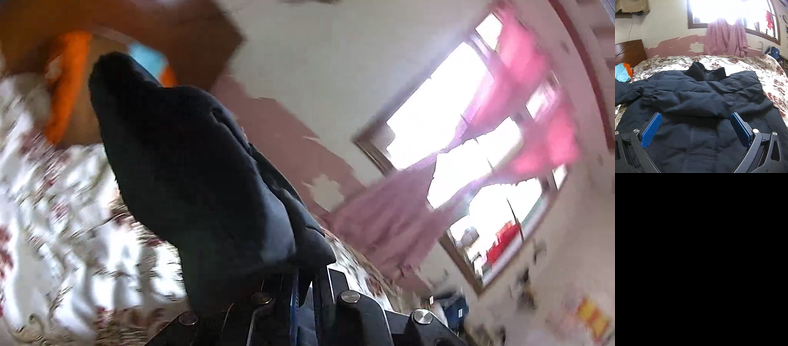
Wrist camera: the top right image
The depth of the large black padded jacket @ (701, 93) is 25 cm.
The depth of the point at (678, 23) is 96 cm.
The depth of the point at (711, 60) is 87 cm.
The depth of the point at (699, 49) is 116 cm.
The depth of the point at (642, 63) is 96 cm.
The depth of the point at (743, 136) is 7 cm.
